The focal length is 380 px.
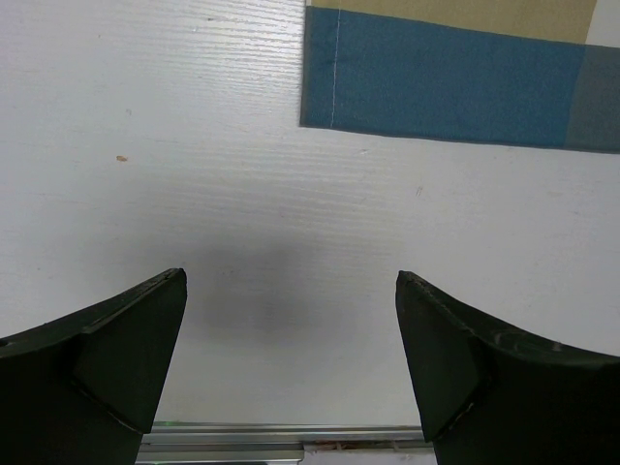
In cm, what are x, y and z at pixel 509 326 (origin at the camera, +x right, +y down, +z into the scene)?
(4.8, 2.1, 8.7)

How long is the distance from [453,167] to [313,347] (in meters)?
0.168

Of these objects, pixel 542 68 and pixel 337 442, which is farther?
pixel 337 442

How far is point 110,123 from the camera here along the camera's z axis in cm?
23.6

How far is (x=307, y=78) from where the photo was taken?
0.776 feet

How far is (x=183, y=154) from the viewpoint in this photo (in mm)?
245

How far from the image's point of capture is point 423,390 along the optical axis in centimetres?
11.4

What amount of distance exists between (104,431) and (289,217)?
0.187 m

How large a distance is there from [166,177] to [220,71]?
0.076 m

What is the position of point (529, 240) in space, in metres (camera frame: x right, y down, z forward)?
(0.170, 0.003, 0.283)

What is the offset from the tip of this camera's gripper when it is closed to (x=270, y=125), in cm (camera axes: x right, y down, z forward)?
(-1.5, -8.8, 9.5)

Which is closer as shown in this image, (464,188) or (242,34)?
(242,34)

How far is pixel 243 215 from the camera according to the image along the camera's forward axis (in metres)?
0.260

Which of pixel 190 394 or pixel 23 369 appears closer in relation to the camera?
pixel 23 369

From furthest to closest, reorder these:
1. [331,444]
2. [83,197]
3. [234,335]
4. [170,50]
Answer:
[331,444] → [234,335] → [83,197] → [170,50]

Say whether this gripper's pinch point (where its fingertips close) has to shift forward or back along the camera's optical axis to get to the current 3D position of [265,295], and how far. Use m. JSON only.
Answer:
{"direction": "forward", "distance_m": 0.129}

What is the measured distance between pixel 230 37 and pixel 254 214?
0.111 m

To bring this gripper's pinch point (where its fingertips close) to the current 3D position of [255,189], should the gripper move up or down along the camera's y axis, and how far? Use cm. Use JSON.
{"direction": "up", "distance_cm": 4.8}

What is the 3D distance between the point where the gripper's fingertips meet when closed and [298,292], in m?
0.133

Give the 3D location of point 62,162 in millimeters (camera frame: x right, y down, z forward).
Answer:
(-153, -47, 240)

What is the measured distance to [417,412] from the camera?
32.2 cm

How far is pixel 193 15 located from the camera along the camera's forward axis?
223mm

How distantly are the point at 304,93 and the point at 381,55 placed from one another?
53 mm

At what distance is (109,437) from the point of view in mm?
93

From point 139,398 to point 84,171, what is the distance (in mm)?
186

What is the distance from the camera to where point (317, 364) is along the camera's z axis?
0.983 ft

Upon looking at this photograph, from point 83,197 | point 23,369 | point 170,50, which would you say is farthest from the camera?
point 83,197
